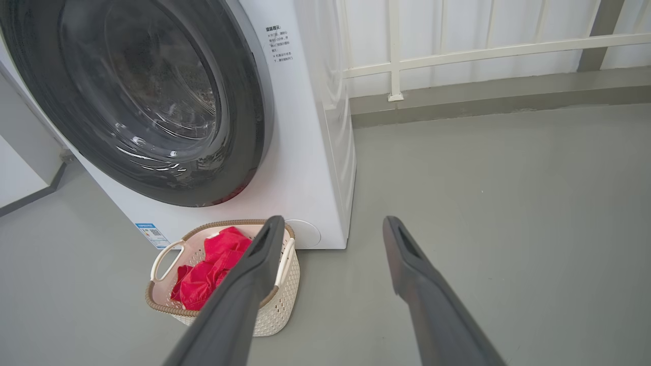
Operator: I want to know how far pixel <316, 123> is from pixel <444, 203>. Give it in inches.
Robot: Around 18.5 in.
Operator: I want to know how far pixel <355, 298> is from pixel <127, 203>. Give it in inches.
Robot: Around 23.9 in.
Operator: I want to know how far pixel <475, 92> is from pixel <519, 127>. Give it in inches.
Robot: Around 11.2 in.
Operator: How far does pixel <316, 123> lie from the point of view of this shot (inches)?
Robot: Around 16.6 in.
